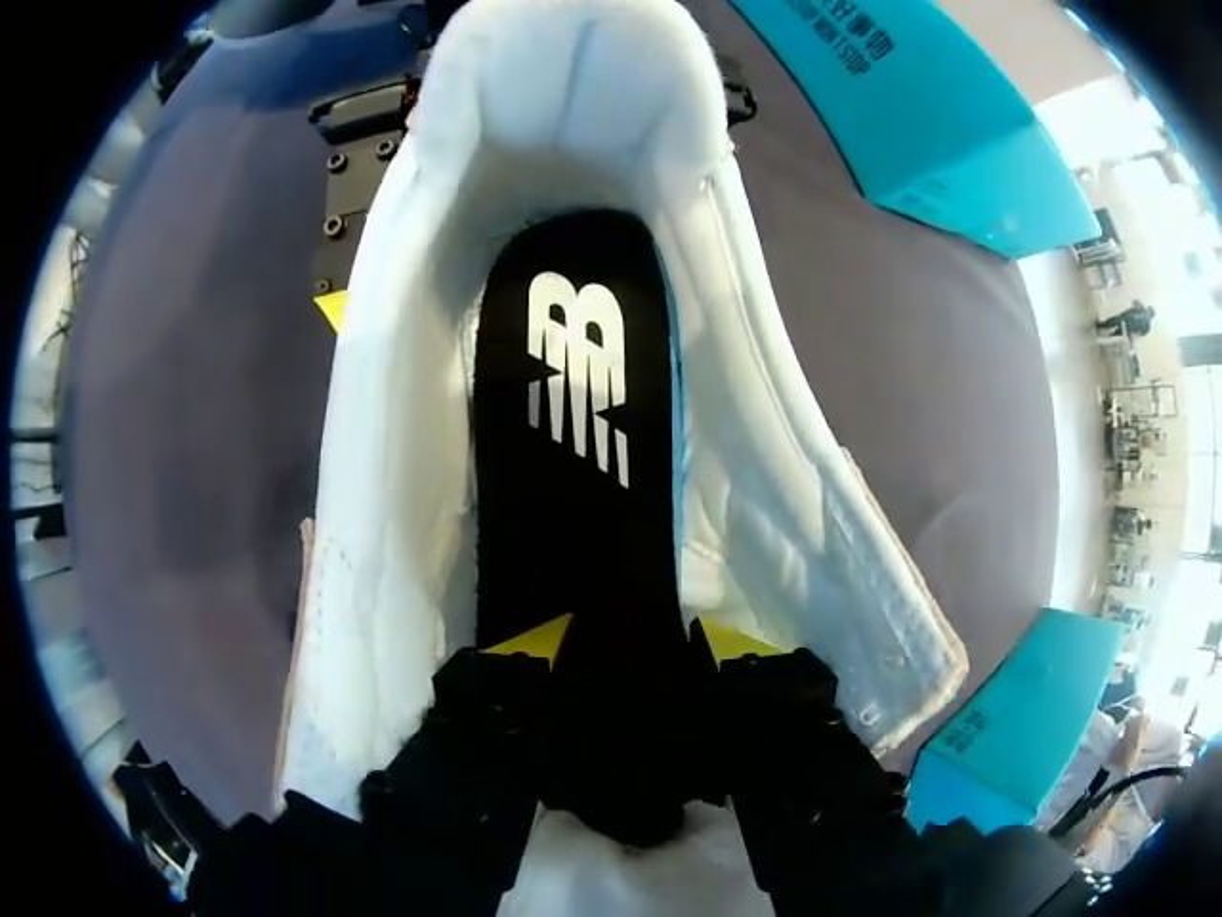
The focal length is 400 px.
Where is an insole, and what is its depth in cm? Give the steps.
Pixel: (575, 476)
Endpoints: (480, 533), (672, 523)
Size in pixels = sqrt((672 - 480)**2 + (533 - 523)**2) = 192 px
Real size ~ 5.5 cm
Distance = focal length * real size / size in pixels = 400 * 5.5 / 192 = 11.5 cm
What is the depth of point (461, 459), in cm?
10.2
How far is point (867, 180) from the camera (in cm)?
17.2
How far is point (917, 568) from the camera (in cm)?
19.0
